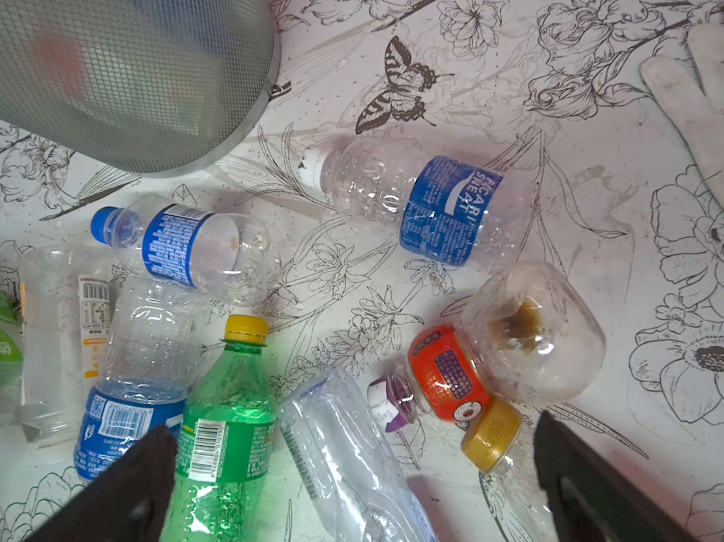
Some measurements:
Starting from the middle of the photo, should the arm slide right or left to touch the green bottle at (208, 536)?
left

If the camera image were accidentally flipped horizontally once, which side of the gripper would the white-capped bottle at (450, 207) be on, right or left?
left

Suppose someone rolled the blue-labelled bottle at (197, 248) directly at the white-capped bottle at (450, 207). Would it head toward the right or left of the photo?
right

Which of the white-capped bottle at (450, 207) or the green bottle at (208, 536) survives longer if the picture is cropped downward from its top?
the green bottle

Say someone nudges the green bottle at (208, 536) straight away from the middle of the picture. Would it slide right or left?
left

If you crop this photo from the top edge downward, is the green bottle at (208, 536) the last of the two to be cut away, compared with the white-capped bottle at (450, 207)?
yes

